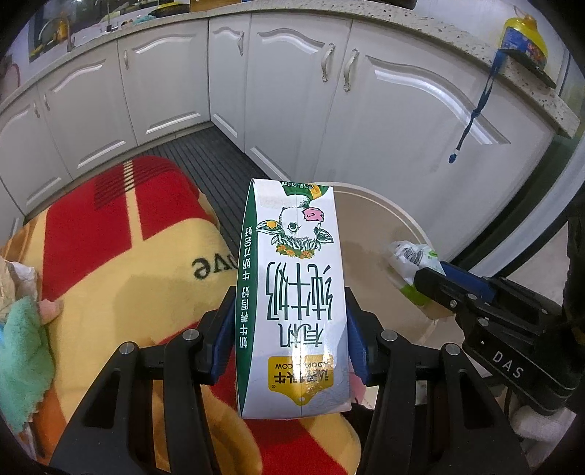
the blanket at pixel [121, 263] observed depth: 143 millimeters
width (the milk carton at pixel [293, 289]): 47 millimeters
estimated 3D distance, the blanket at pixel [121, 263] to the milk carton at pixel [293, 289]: 146 millimeters
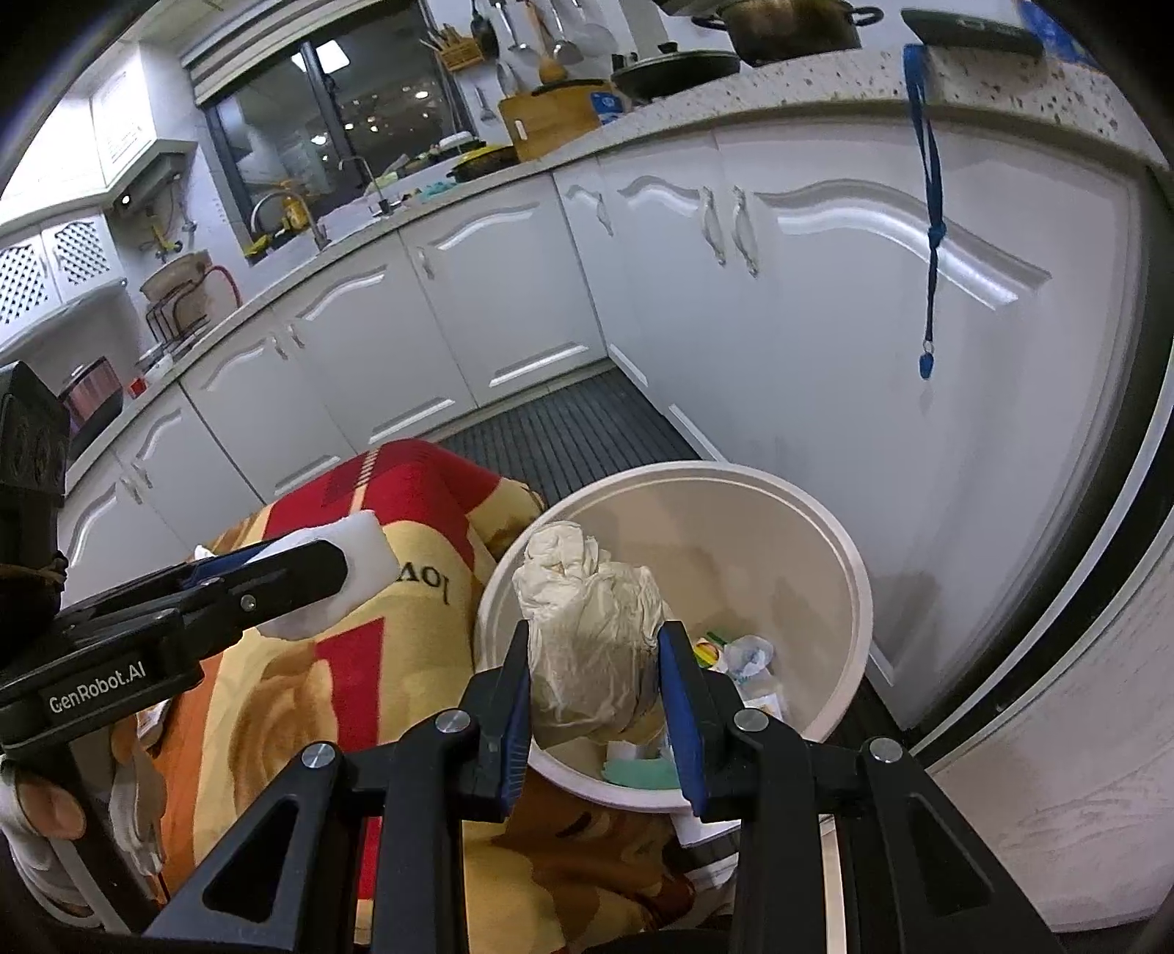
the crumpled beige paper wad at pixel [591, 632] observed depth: 108 millimeters
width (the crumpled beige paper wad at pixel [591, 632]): 34 millimeters
